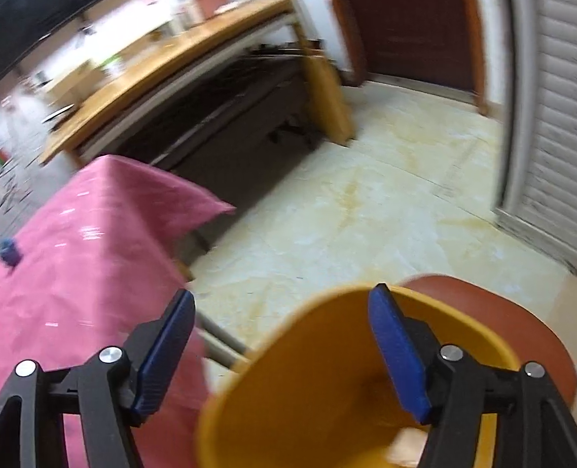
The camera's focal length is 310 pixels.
From the viewpoint of this photo, pixel x=248, y=220 is 132.1 cm away.
Measured point to point, pixel x=248, y=220 and pixel x=471, y=79 are 127.9 cm apart.
The Euclidean distance from pixel x=197, y=152 to pixel x=210, y=154 measures 5.4 cm.
From where the picture was taken, pixel x=356, y=87 is about 174.7 cm away.
The camera's distance to pixel x=210, y=154 comes out to 107.6 cm.
